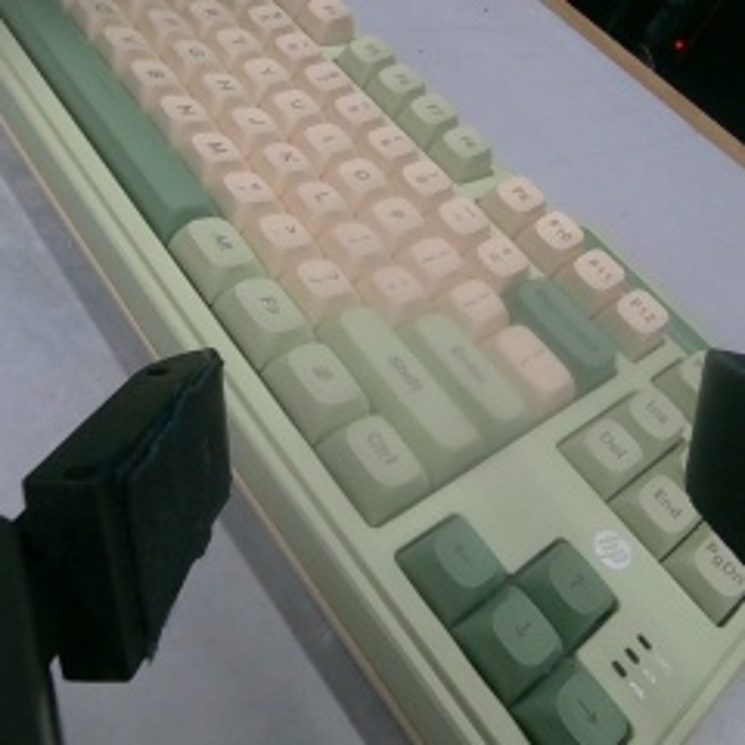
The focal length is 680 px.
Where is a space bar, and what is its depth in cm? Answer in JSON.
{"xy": [156, 178], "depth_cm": 18.3}
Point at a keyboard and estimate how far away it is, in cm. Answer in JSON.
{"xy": [464, 364], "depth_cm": 17.7}
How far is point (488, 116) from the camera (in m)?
0.341
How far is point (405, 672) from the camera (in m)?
0.134
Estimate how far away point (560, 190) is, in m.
0.318
